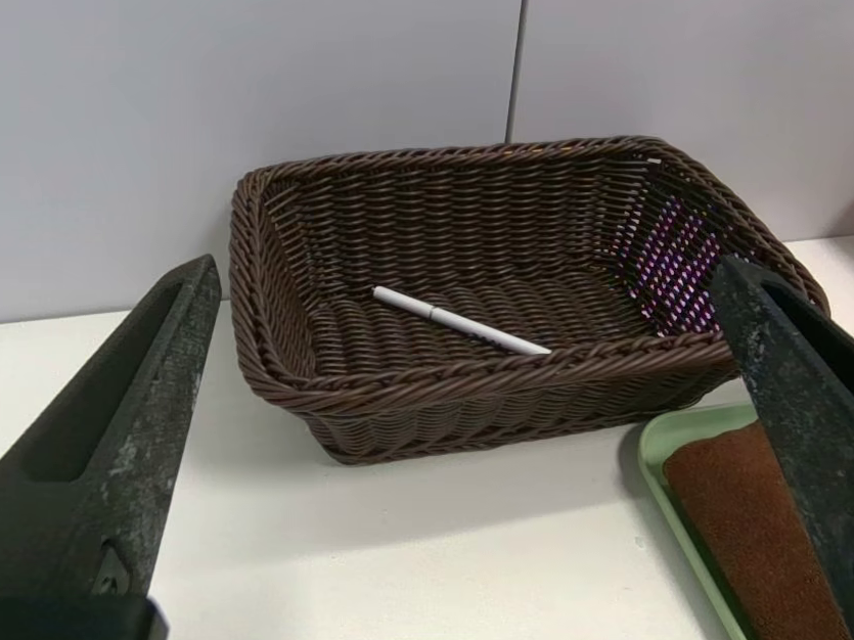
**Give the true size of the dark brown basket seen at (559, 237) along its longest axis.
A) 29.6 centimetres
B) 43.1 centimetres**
A) 29.6 centimetres

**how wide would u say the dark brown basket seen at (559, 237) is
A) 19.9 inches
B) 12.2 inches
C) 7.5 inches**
C) 7.5 inches

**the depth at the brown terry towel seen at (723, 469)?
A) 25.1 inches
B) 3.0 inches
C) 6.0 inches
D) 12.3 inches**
D) 12.3 inches

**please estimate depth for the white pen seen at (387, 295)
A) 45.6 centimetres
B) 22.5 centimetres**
A) 45.6 centimetres

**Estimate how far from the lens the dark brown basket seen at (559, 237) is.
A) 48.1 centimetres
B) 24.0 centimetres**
A) 48.1 centimetres

